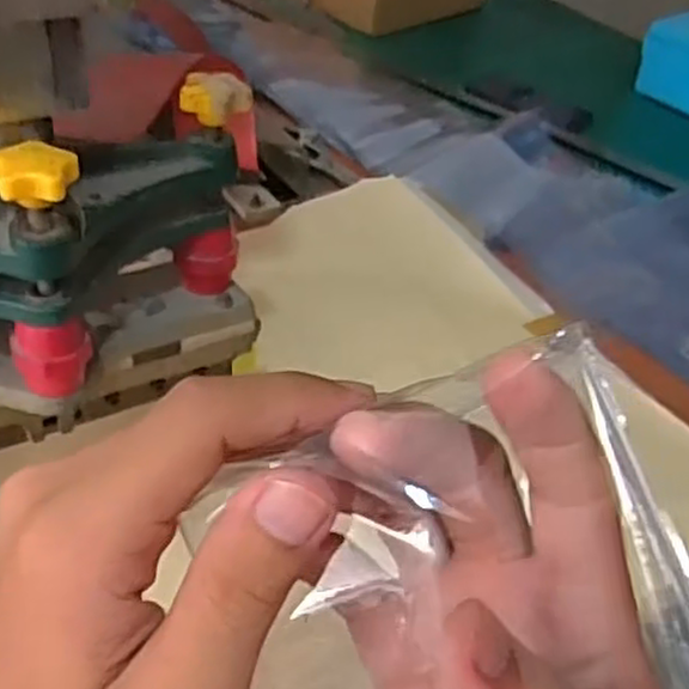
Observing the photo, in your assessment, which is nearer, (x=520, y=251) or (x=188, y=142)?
(x=188, y=142)

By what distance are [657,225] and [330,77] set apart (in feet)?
1.893

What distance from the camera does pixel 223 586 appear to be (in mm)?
165

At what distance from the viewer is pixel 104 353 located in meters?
0.481

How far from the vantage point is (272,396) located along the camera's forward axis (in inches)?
7.18

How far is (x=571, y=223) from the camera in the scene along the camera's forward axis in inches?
34.70

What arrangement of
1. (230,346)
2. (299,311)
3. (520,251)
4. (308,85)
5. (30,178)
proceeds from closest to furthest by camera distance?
(30,178), (230,346), (299,311), (520,251), (308,85)

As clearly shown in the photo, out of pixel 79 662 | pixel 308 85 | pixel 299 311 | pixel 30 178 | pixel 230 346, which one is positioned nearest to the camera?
pixel 79 662

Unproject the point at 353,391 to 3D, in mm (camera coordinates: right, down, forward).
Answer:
(2, 10, 191)

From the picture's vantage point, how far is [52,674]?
0.548 feet

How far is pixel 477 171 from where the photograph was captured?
912 millimetres

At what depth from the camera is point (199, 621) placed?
167 millimetres

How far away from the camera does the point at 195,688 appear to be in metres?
0.166

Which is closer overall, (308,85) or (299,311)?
(299,311)

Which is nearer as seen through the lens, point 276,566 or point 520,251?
point 276,566

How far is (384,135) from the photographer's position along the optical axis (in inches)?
39.98

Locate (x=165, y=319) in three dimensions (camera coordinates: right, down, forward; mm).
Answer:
(-106, -14, 507)

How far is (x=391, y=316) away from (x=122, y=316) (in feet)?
1.070

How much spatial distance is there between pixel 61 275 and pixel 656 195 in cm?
75.3

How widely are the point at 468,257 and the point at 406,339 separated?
0.112 meters

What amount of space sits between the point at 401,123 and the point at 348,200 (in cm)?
25.1

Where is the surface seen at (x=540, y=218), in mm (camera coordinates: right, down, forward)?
(189, -122, 864)

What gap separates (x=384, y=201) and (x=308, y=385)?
2.218 feet
